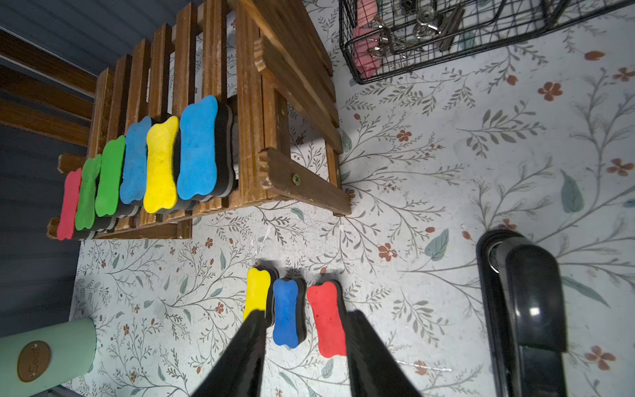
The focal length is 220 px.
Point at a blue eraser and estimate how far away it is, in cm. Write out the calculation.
Location: (135, 160)
Edge pixels: (131, 202), (140, 121)
Size in the image = √((140 − 131)² + (202 − 121)²) = 81 px
True size ≈ 6.9 cm
Distance = focal length × true size ÷ size in the image = 220 × 6.9 ÷ 81 = 18.7 cm
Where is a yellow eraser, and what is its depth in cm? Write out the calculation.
Location: (159, 197)
Edge pixels: (160, 209), (161, 123)
Size in the image = √((161 − 160)² + (209 − 123)²) = 86 px
True size ≈ 6.7 cm
Distance = focal length × true size ÷ size in the image = 220 × 6.7 ÷ 86 = 17.1 cm
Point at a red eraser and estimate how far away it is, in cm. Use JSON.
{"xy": [322, 295], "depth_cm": 25.5}
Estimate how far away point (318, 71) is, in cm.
25.5
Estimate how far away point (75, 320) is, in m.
0.48
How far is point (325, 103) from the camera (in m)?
0.26
